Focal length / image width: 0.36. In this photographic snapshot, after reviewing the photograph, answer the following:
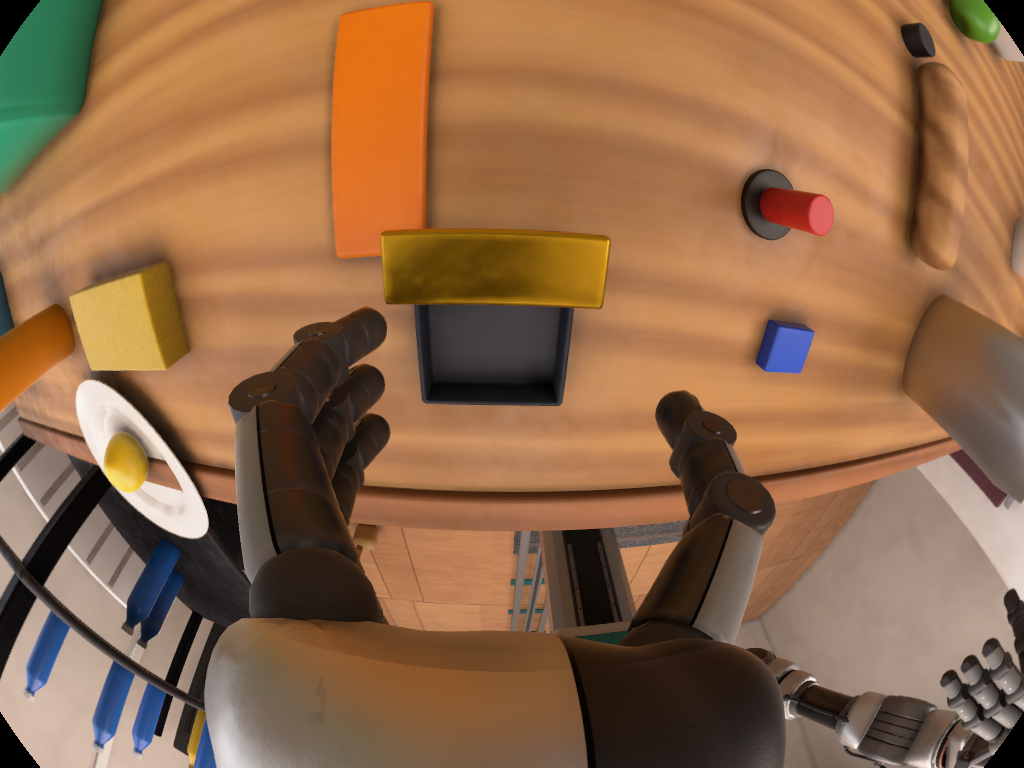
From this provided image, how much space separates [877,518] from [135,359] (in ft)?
12.155

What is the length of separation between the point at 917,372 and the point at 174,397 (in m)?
0.693

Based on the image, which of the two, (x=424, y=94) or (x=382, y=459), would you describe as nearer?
(x=424, y=94)

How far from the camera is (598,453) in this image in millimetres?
250

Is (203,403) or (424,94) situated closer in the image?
(424,94)

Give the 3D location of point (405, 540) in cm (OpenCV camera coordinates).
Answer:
(-54.2, 79.6, 169.7)

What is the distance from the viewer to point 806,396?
0.772 ft

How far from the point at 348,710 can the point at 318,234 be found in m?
0.205

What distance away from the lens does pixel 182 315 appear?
182 mm

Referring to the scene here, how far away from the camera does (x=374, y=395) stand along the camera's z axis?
12.7 cm

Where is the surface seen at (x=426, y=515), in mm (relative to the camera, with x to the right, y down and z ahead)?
(-65, 101, 263)

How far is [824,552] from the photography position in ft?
7.359

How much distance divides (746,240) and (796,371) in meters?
0.104

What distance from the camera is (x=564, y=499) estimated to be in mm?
261

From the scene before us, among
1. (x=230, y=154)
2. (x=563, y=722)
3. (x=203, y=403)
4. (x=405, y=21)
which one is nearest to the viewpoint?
(x=563, y=722)

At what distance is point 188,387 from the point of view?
0.211m

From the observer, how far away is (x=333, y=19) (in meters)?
0.106

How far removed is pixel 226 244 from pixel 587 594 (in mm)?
966

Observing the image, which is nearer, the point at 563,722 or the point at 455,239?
the point at 563,722

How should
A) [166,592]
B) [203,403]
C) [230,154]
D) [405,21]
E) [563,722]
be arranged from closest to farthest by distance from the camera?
1. [563,722]
2. [405,21]
3. [230,154]
4. [203,403]
5. [166,592]

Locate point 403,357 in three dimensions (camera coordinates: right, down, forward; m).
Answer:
(-0.064, -0.016, 0.208)

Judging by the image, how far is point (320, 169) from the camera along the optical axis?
0.494 ft

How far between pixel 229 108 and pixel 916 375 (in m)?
0.599
